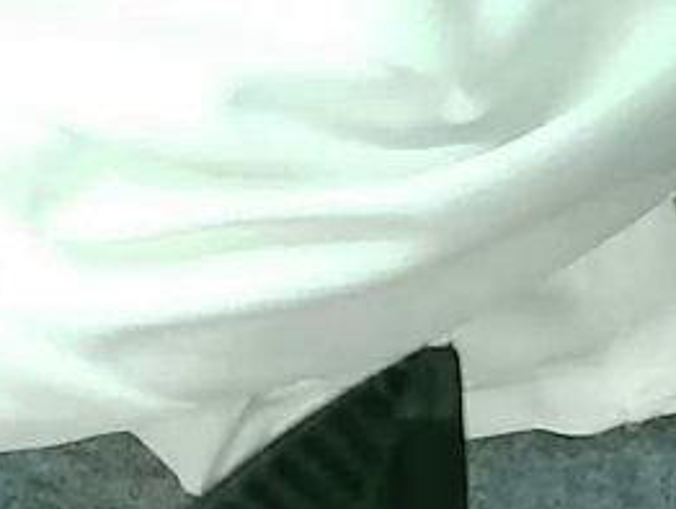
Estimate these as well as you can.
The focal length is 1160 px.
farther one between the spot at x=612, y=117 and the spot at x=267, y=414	the spot at x=267, y=414
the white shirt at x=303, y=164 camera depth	6 inches
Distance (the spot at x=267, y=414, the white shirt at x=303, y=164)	4 inches
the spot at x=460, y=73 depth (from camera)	6 inches
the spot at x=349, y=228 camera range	7 inches
